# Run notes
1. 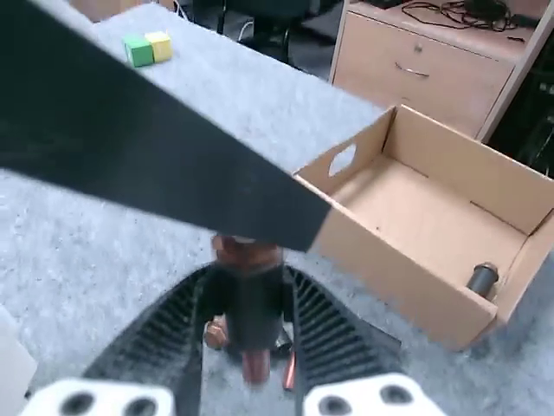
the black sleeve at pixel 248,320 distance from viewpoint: 120 mm
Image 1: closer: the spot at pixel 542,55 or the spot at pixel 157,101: The spot at pixel 157,101
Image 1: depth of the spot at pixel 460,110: 1153 mm
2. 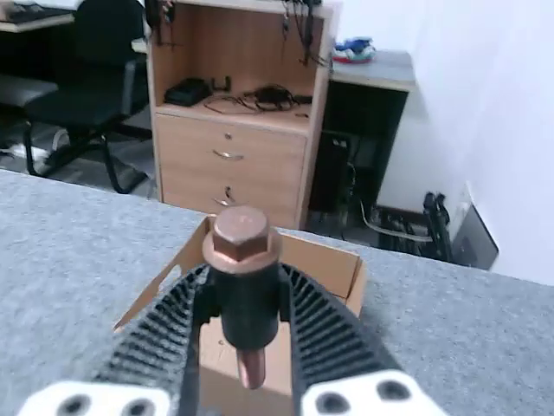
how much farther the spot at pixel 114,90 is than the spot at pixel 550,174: 827 mm
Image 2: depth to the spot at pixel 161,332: 93 mm
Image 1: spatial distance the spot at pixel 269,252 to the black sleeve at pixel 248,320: 23 mm
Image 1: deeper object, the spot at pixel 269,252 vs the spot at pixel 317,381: The spot at pixel 269,252
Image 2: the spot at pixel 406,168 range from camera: 1488 mm
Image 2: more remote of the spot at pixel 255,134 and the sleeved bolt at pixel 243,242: The spot at pixel 255,134
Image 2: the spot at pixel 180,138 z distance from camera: 1206 mm
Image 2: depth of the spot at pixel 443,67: 1307 mm
